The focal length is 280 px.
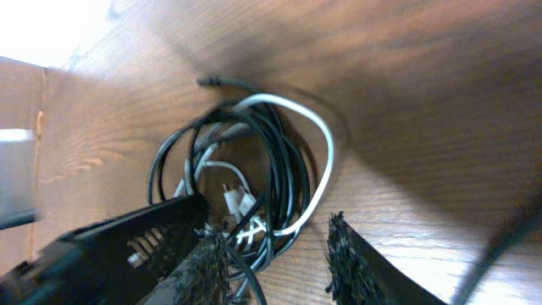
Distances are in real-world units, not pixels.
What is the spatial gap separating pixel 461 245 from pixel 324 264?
73mm

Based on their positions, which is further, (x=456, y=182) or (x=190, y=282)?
(x=456, y=182)

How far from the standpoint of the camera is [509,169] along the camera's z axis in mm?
106

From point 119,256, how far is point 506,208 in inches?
6.53

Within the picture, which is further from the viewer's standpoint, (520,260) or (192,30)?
(192,30)

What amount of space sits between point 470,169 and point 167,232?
0.503 feet

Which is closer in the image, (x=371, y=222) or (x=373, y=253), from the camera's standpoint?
(x=373, y=253)

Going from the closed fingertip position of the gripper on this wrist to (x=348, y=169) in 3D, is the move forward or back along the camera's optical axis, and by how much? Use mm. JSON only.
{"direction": "forward", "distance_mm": 55}

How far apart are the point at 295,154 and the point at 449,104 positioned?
84mm

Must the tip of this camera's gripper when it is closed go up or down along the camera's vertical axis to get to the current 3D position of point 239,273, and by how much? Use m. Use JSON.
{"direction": "down", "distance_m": 0.048}

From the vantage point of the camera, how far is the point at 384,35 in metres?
0.143

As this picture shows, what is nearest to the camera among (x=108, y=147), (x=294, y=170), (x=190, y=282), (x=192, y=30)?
(x=190, y=282)

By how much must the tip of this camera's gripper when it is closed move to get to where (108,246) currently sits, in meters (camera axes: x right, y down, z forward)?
(-0.073, 0.009, 0.030)

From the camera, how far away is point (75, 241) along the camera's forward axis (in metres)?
0.123

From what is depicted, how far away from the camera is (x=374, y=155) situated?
0.141 metres

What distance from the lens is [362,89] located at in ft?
0.486

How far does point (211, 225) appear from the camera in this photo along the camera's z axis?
0.227 m

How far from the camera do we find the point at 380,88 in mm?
142

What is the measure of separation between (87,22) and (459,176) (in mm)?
635

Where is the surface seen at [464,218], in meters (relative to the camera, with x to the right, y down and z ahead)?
(0.082, 0.028, 0.114)

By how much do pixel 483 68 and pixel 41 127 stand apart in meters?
0.945

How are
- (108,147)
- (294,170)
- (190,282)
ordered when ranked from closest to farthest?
(190,282)
(294,170)
(108,147)

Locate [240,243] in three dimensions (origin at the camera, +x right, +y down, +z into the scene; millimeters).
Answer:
(-20, 64, 190)

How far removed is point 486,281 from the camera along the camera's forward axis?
108 mm

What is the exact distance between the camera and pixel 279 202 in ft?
0.554

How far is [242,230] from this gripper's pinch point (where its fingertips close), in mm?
97

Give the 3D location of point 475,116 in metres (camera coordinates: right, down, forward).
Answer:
(0.087, -0.015, 0.114)
